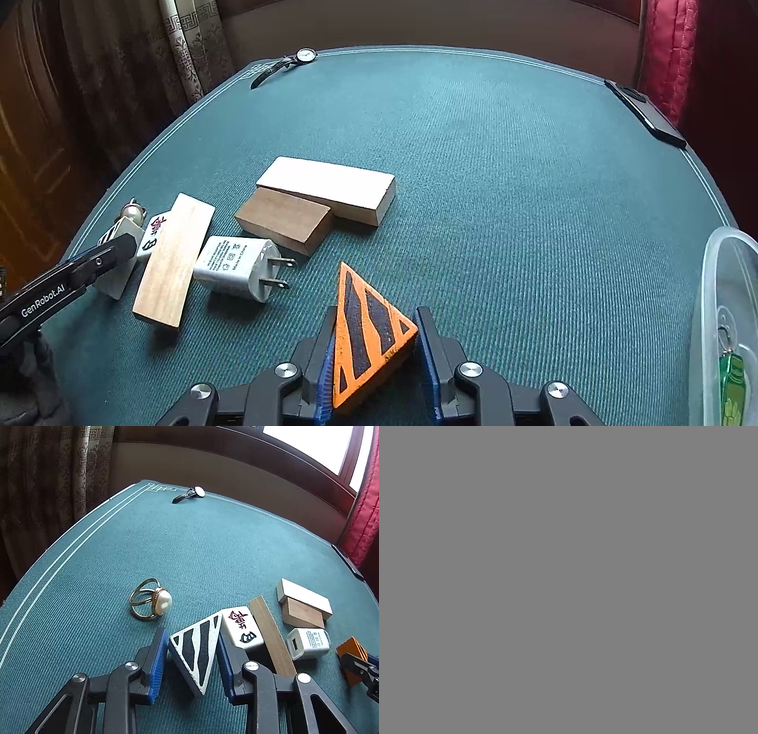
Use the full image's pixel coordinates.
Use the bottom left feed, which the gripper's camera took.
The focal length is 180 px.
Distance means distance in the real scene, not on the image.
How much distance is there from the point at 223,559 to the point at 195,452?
1.745 ft

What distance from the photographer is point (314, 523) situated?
0.610 meters

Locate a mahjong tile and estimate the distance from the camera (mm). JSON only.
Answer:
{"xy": [243, 626], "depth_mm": 136}

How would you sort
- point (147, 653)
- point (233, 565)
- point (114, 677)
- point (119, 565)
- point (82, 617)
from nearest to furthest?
point (114, 677)
point (147, 653)
point (82, 617)
point (119, 565)
point (233, 565)

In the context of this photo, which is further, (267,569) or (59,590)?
(267,569)

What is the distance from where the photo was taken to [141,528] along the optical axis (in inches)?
9.85

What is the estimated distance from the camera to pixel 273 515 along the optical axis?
1.547 feet

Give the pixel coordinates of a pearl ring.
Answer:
(152, 603)

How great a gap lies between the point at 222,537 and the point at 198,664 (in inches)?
9.02

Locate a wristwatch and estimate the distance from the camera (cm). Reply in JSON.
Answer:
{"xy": [190, 495], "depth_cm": 37.4}

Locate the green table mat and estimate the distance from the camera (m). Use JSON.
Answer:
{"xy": [190, 551], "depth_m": 0.231}

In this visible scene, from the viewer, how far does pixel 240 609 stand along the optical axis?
0.148 meters

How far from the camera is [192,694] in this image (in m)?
0.107

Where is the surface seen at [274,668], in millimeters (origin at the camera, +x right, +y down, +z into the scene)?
(74, 78, 129)

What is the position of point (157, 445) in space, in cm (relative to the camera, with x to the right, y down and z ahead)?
(-12.1, -50.9, 52.5)

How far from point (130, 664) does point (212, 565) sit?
0.541 feet

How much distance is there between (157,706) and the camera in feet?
0.319

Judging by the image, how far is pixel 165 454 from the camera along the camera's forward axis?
54.6cm

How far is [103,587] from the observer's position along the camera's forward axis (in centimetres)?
15.9

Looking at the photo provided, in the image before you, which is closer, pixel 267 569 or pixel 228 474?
pixel 267 569

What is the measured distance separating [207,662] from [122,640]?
0.074 meters
